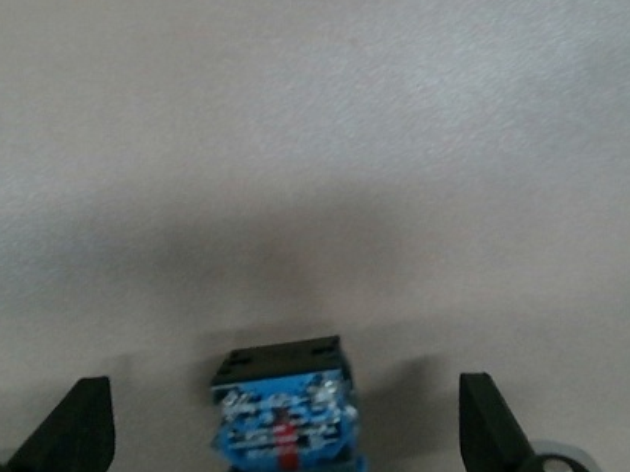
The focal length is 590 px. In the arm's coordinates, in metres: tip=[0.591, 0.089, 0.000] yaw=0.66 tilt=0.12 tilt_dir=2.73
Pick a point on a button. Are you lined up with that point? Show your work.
Button: at (286, 431)
Spot straight below the gripper: (286, 384)
Offset right in the picture ≈ 0.002 m
Offset up in the picture ≈ -0.002 m
Picture right, in the arm's axes = (cos(yaw), sin(yaw)) = (cos(0.66), sin(0.66)) = (0.790, 0.613)
Picture up, in the arm's axes = (-sin(yaw), cos(yaw)) = (-0.613, 0.790)
Move = offset right · picture right + offset up · picture up = 0.002 · (0.790, 0.613) + (-0.002) · (-0.613, 0.790) = (0.003, 0.000) m
Goal = tip + move = (0.591, 0.089) + (0.003, 0.000) = (0.594, 0.089) m
Length of the move = √(0.003² + 0.000²) = 0.003 m
Lined up (within 0.02 m)? 0.003 < 0.02, so yes
